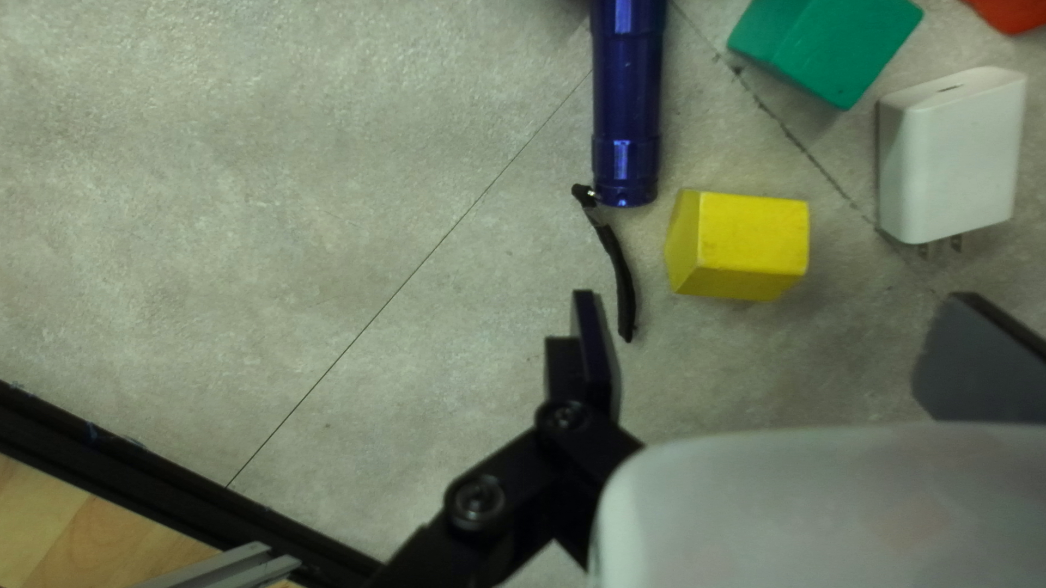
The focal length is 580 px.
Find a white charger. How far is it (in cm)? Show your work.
Pixel: (950, 154)
Edge pixels: (950, 74), (950, 237)
Span in pixels = 237 − 74 = 163 px
Actual span ≈ 5.8 cm
Distance from the camera = focal length × actual span ÷ span in pixels = 580 × 5.8 ÷ 163 = 20.6 cm
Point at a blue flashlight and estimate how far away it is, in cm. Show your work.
Pixel: (626, 104)
Edge pixels: (593, 103), (660, 103)
Span in pixels = 660 − 593 = 67 px
Actual span ≈ 2.2 cm
Distance from the camera = focal length × actual span ÷ span in pixels = 580 × 2.2 ÷ 67 = 19.0 cm
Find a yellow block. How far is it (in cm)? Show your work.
Pixel: (738, 245)
Edge pixels: (665, 240), (808, 253)
Span in pixels = √((808 − 665)² + (253 − 240)²) = 144 px
Actual span ≈ 5.1 cm
Distance from the camera = focal length × actual span ÷ span in pixels = 580 × 5.1 ÷ 144 = 20.5 cm
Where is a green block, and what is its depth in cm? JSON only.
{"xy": [826, 44], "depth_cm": 16.7}
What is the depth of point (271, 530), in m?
0.303
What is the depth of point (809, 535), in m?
0.067
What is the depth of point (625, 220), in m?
0.236
